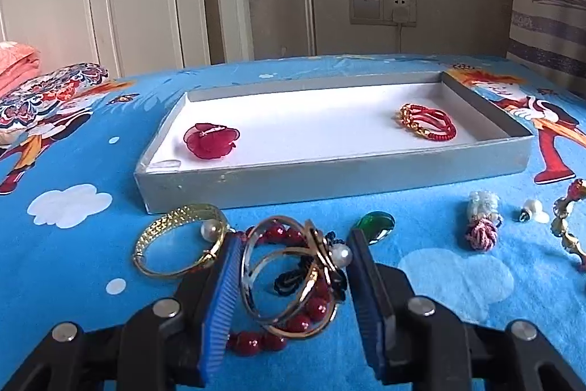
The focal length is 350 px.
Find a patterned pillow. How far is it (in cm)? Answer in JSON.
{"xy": [35, 99], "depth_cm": 62.1}
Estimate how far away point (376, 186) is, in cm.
23.2
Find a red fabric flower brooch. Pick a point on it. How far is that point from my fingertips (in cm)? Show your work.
Where the fingertips would meet: pixel (293, 247), depth: about 13.1 cm
Red fabric flower brooch: pixel (205, 139), depth: about 27.7 cm
Forward = object depth - fingertip depth = 27.7 - 13.1 = 14.6 cm
Right of the fingertips: about -7.1 cm
Down from the fingertips: about -4.8 cm
Distance = sqrt(forward^2 + right^2 + down^2) = sqrt(14.6^2 + (-7.1)^2 + (-4.8)^2) = 16.9 cm
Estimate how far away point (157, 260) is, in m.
0.190
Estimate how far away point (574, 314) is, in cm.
12.3
